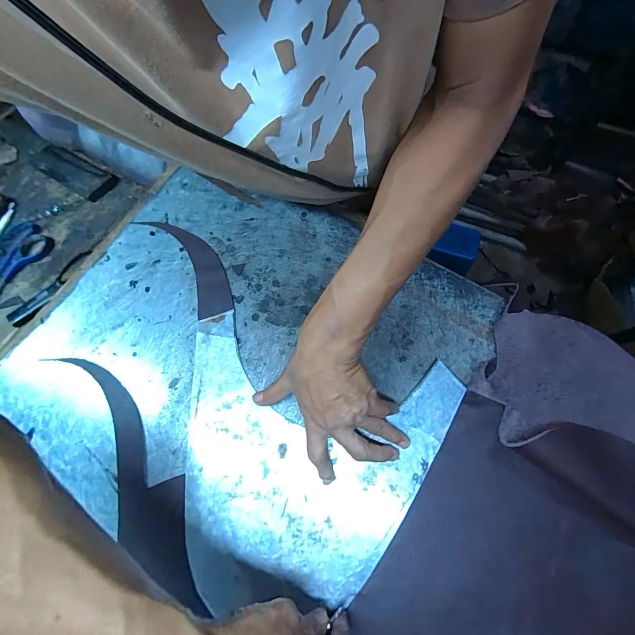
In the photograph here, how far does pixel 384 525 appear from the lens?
331 mm

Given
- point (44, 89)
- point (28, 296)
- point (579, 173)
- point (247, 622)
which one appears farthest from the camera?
point (579, 173)

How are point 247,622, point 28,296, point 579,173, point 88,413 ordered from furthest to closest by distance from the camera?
point 579,173 > point 28,296 > point 88,413 > point 247,622

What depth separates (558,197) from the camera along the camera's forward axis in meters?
1.32

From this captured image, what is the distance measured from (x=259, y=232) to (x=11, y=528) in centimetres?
36.3

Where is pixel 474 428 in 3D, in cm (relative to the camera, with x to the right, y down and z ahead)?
(17.8, 12.5, 36.3)

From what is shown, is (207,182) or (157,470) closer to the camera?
(157,470)

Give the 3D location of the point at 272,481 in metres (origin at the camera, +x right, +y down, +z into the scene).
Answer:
(-0.047, 0.173, 0.349)

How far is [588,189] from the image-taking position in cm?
125.8

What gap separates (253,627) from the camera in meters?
0.23

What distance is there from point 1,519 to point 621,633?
49.5cm

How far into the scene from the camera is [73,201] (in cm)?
52.3

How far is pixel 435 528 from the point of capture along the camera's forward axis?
345 millimetres

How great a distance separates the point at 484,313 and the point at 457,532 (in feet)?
0.80

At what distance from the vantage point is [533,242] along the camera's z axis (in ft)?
4.56

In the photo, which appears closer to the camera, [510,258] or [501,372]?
[501,372]

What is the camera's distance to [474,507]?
13.34 inches

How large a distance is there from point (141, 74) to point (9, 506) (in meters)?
0.26

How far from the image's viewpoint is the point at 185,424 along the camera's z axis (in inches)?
14.85

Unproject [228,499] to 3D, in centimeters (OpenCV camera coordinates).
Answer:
(-9.2, 19.0, 34.6)

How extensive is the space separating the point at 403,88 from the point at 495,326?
0.28 meters

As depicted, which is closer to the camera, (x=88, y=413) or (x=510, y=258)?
(x=88, y=413)

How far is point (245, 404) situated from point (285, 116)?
0.960ft
